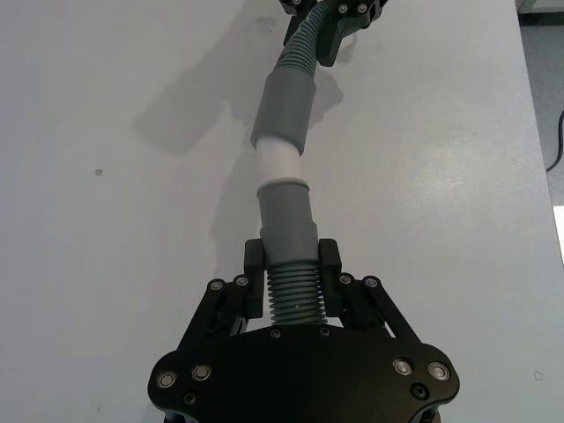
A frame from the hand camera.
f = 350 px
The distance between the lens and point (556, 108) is 113.9 cm.
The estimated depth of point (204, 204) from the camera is 25.0 cm.
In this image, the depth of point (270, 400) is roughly 8.8 cm.
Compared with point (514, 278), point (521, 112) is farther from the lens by 3.4 cm.
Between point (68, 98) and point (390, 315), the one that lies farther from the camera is point (68, 98).
